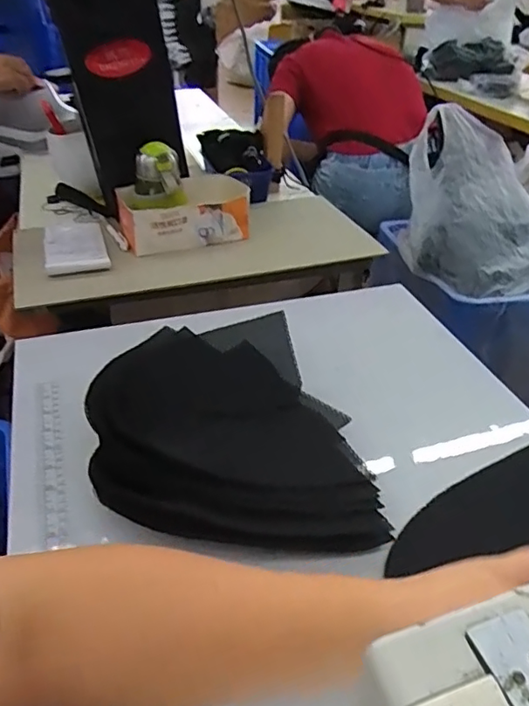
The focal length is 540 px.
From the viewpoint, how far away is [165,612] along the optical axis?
0.911 ft

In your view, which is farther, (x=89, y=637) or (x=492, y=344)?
(x=492, y=344)

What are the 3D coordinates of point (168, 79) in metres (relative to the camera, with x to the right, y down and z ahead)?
(-0.136, -0.387, 0.768)

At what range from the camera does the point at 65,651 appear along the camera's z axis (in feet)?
0.887

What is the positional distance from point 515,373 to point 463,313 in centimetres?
24.9

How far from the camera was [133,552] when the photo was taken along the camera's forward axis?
1.000 ft

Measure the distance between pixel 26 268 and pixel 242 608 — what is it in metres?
0.624

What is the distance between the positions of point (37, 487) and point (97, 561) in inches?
11.50

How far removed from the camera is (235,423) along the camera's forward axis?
507mm

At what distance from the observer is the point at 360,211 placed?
149.9cm

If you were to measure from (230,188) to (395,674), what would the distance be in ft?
2.531

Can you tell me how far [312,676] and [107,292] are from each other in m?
0.551

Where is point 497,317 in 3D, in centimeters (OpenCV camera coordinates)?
(47.5, -7.2, 110.5)

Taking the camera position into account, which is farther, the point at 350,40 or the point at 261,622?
the point at 350,40

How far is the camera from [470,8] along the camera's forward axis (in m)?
2.094

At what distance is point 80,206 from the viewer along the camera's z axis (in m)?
0.893

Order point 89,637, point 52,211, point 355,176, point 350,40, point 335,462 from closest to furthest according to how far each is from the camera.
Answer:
point 89,637 < point 335,462 < point 52,211 < point 355,176 < point 350,40

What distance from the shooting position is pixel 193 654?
0.914ft

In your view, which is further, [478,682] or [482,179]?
[482,179]

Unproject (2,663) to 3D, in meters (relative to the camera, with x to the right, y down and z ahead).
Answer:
(-0.127, 0.151, 0.263)

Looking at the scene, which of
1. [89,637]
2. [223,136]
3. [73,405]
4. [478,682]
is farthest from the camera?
[223,136]

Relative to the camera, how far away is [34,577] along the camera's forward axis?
11.19 inches

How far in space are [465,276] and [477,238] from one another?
80 mm
